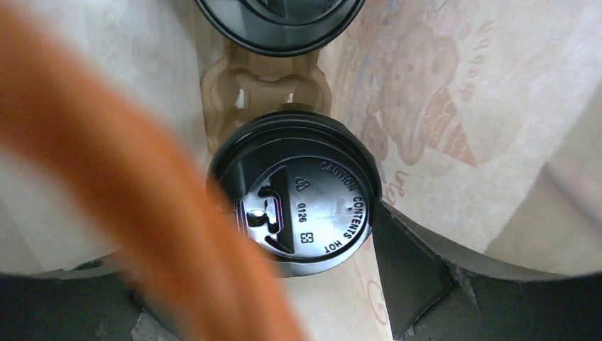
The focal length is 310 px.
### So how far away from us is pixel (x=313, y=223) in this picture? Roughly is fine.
0.15 meters

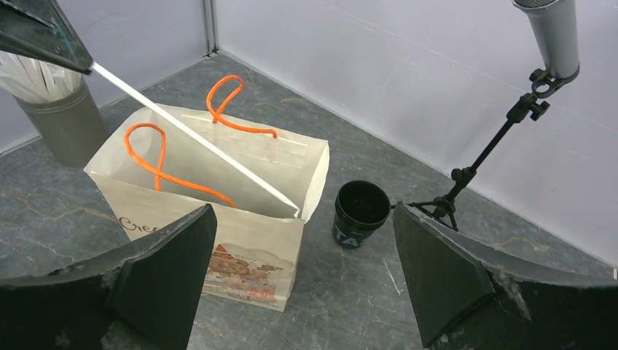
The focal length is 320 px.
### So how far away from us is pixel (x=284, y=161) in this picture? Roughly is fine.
0.39 meters

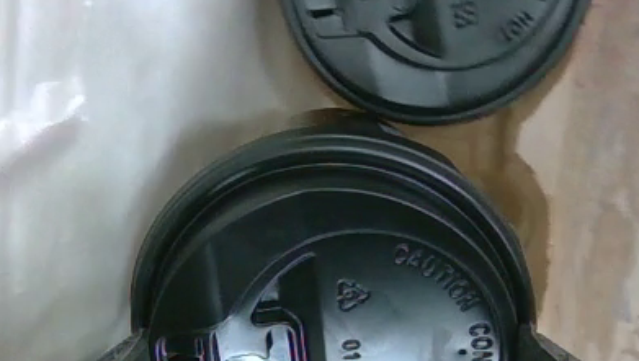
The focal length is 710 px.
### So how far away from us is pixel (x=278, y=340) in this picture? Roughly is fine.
0.14 meters

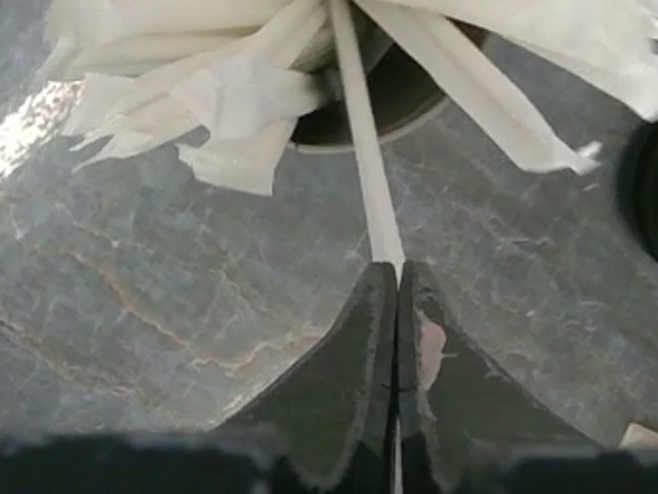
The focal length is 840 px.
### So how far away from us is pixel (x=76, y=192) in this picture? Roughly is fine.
0.38 meters

